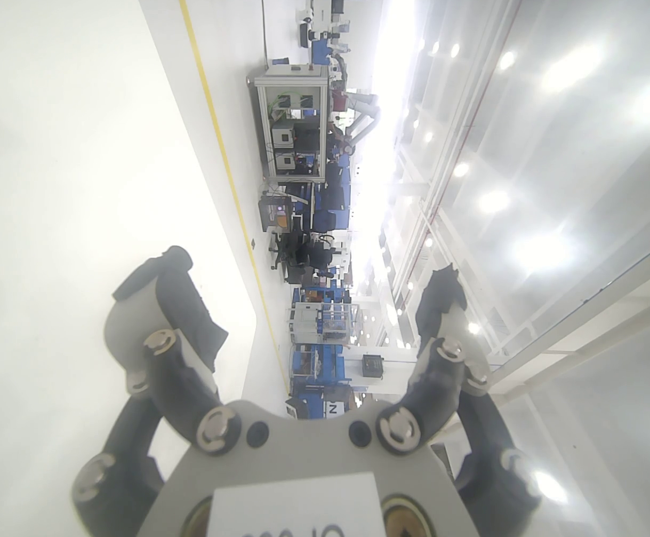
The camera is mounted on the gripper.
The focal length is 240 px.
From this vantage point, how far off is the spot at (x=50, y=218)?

0.22 m

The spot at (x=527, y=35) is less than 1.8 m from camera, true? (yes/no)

no

